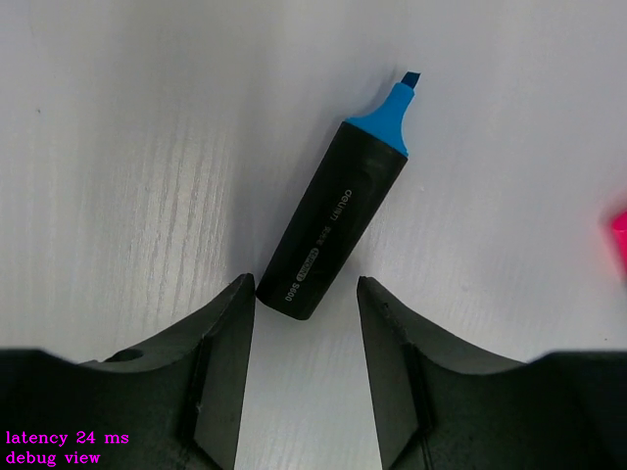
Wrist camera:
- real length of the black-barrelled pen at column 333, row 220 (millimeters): 101
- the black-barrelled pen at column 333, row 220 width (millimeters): 26
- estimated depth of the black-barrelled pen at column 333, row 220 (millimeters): 135
